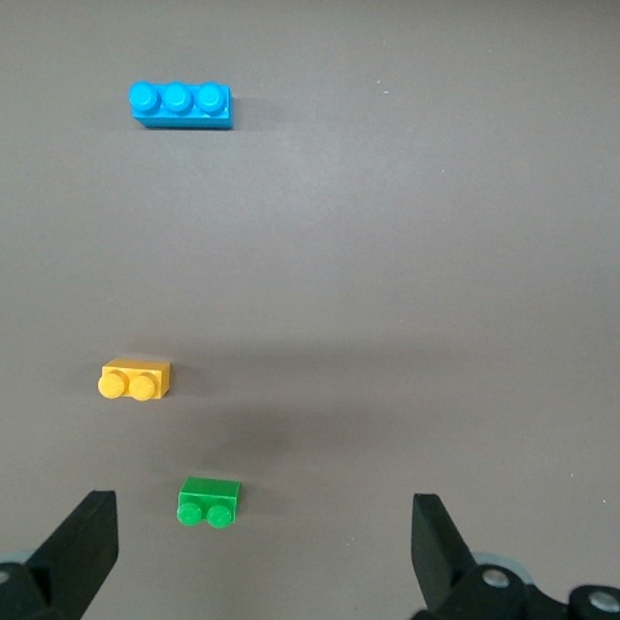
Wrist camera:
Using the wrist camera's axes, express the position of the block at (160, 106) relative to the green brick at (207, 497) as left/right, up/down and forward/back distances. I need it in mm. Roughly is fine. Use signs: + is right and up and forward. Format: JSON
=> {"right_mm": -32, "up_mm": 398, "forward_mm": -68}
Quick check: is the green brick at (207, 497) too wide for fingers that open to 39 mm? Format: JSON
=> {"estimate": true}
